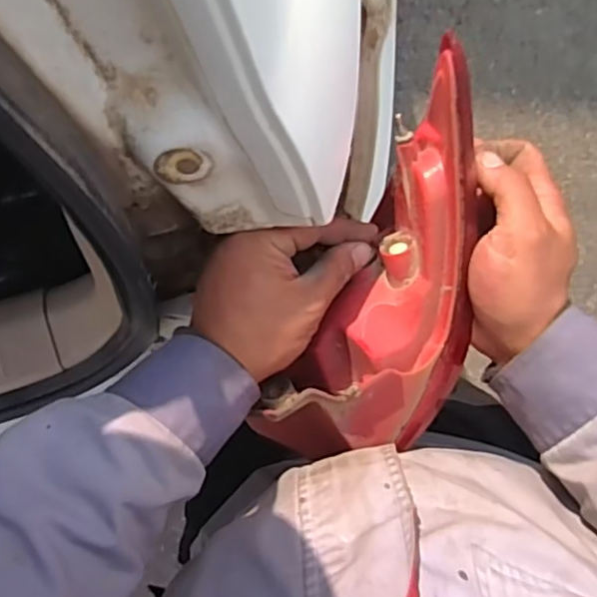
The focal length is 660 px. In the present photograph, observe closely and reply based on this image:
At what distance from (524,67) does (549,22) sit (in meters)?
0.10

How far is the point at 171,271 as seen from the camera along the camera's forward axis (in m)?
0.45

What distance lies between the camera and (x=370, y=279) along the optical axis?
42.9 cm

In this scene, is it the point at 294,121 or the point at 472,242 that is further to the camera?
the point at 472,242

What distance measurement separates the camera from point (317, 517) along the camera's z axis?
1.141ft

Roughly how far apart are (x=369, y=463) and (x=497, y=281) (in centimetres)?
12.4

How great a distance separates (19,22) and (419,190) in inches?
8.83

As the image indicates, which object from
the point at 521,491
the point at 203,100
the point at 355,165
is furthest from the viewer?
the point at 355,165

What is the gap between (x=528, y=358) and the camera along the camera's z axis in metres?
0.38

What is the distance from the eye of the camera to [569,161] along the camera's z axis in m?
1.36

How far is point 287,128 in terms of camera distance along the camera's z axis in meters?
0.31

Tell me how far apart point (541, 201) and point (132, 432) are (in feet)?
0.87

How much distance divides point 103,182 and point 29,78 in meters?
0.07

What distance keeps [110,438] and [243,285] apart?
0.11 metres

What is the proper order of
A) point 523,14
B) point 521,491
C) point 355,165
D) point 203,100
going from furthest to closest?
point 523,14
point 355,165
point 521,491
point 203,100

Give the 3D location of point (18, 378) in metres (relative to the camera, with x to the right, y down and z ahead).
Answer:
(-0.321, 0.092, 0.744)

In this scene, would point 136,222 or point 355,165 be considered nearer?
point 136,222

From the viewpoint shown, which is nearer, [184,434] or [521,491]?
[184,434]

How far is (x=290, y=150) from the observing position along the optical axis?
1.053 ft

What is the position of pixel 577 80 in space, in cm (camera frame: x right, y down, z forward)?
(56.8, -44.4, 135.2)

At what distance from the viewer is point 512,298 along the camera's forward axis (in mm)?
365

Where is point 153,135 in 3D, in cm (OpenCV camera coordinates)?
(-7.1, -8.0, 32.1)

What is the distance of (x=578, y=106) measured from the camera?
1.35 meters
